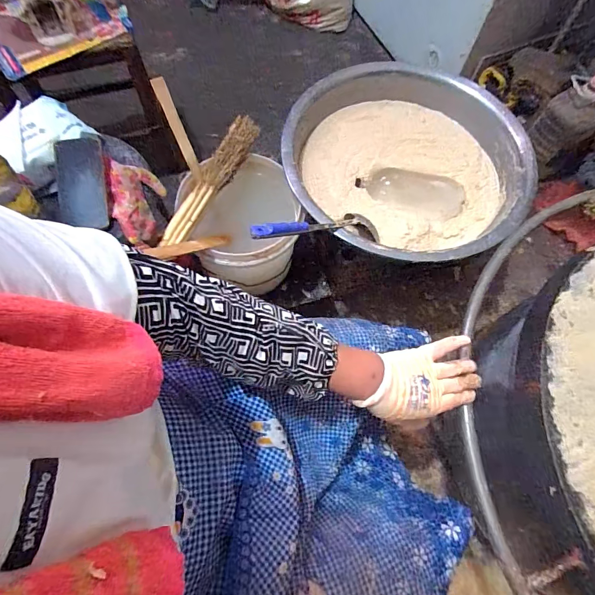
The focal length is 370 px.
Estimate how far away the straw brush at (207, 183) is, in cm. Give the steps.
Edges: (251, 118), (161, 247)
Physical size across the view: about 30.8 cm
Size in the image = sqrt((251 - 161)^2 + (247 - 118)^2) = 157 px
Distance = focal length * physical size / size in the image = 370 * 30.8 / 157 = 72.6 cm
